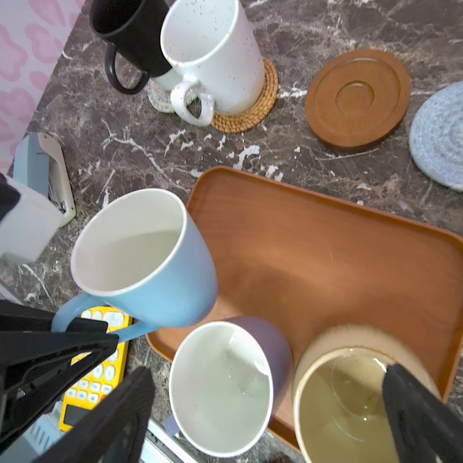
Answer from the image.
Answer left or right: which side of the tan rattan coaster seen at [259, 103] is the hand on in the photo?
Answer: right
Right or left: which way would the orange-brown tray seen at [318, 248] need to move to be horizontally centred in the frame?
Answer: left
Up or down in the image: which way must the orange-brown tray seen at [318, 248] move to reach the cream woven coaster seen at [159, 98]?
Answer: up
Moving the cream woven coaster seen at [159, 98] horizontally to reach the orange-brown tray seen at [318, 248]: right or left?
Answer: right
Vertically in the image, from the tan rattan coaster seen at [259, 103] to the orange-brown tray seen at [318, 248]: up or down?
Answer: down
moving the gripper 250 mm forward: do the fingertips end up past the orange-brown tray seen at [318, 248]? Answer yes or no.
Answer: yes
